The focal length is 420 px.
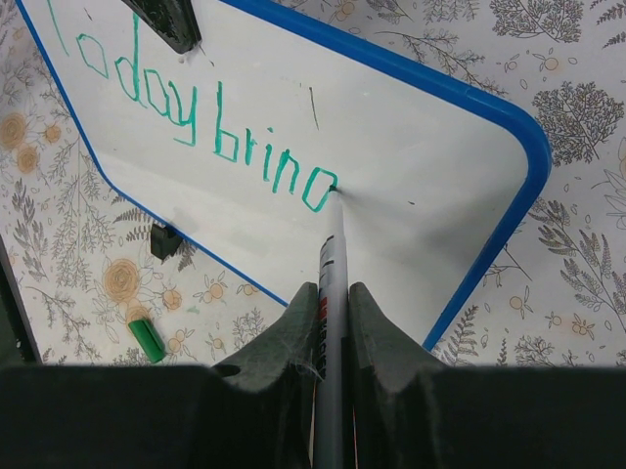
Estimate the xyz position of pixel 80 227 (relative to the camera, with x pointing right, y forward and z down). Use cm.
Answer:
(-22.0, 41.3, -0.7)

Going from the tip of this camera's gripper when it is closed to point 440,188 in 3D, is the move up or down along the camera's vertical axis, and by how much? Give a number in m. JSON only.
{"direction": "up", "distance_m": 0.037}

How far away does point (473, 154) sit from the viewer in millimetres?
134

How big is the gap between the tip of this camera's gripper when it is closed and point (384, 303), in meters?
0.088

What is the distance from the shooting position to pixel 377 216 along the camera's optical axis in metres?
0.185

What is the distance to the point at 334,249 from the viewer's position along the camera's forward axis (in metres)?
0.154

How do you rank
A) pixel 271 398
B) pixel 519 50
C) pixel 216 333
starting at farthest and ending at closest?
pixel 216 333
pixel 519 50
pixel 271 398

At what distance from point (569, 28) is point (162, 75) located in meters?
0.275

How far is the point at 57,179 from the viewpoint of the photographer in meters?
0.429

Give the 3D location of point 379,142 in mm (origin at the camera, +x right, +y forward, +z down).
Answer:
(25, 156, -34)

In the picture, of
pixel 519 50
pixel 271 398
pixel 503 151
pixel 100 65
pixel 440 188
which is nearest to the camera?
pixel 271 398

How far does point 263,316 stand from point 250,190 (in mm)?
138

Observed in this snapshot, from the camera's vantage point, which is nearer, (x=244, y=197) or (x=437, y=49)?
(x=244, y=197)

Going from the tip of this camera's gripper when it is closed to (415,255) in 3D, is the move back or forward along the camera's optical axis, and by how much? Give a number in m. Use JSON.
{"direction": "forward", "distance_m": 0.038}

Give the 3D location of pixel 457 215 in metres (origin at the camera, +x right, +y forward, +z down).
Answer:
(0.054, 0.156, -0.007)

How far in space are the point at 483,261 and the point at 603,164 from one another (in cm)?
17.9

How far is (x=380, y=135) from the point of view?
6.04 inches

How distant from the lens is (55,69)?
0.285 metres

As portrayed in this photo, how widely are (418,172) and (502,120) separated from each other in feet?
0.126

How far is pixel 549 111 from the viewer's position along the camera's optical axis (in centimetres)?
28.7

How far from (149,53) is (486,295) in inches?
9.91

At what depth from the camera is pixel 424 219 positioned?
16.8 cm

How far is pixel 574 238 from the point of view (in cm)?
27.3

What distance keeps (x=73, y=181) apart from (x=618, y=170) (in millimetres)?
461

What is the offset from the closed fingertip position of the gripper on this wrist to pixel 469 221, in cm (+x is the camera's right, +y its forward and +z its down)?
(5.0, 0.5, -2.5)

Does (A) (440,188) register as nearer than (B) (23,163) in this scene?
Yes

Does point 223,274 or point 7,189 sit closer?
point 223,274
